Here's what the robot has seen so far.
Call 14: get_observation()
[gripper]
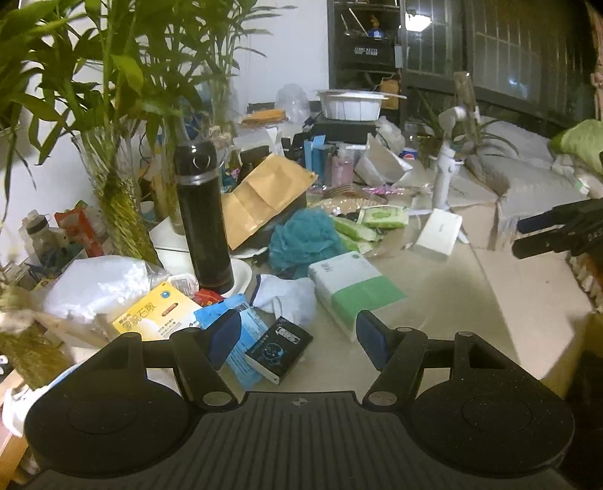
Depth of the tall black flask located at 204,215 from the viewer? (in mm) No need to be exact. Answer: 378
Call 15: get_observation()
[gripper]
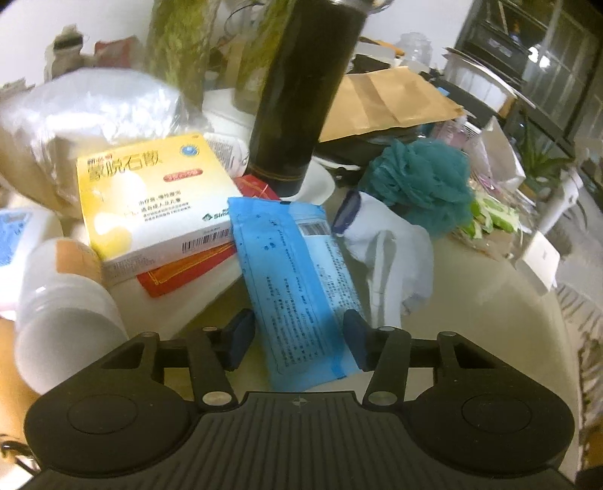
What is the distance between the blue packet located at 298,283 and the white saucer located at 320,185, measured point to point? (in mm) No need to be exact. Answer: 153
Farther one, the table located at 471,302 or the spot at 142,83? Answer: table located at 471,302
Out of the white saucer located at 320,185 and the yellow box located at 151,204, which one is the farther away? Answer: white saucer
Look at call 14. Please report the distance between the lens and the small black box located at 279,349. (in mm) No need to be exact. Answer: 305
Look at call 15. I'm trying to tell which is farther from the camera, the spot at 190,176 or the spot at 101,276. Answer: spot at 190,176
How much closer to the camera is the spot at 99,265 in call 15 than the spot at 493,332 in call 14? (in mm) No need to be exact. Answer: 234
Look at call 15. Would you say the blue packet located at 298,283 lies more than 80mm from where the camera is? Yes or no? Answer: Yes.
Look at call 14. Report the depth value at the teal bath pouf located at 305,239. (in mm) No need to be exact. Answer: 438
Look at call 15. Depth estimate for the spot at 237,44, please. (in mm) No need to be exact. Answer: 496
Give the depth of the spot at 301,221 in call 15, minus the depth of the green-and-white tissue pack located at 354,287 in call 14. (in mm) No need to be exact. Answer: -178
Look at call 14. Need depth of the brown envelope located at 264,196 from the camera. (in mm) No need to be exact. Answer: 513
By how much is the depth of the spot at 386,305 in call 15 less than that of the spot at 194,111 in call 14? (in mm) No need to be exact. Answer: 428
